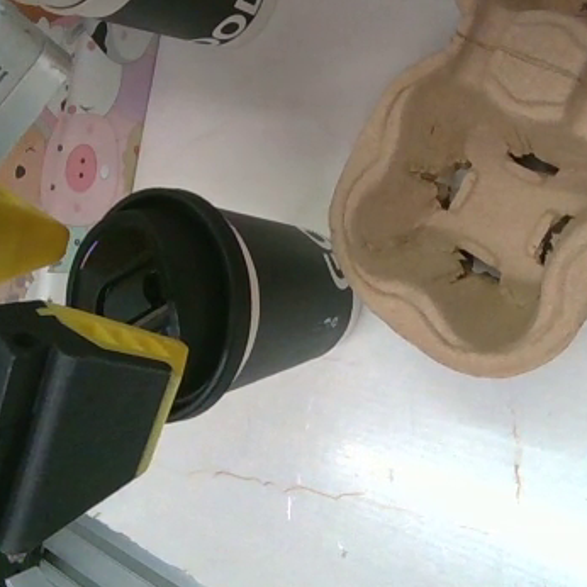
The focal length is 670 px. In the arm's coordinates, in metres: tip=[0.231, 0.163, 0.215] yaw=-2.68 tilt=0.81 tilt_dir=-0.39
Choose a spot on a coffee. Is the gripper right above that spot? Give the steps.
Coffee: pixel (258, 301)
Where the gripper would land: (571, 349)
Offset right in the picture ≈ -0.096 m
Offset up in the picture ≈ 0.013 m
Picture right, in the arm's axes = (cos(yaw), sin(yaw)) = (cos(-2.68), sin(-2.68)) = (-0.895, -0.445)
Picture up, in the arm's axes = (-sin(yaw), cos(yaw)) = (0.445, -0.895)
Move = offset right × picture right + offset up × picture up = -0.096 × (-0.895, -0.445) + 0.013 × (0.445, -0.895) = (0.092, 0.031) m
Goal = tip + move = (0.231, 0.163) + (0.092, 0.031) = (0.323, 0.194) m
Length of the move = √(0.092² + 0.031²) = 0.097 m
Lined up (within 0.02 m)? 0.097 ≥ 0.02, so no
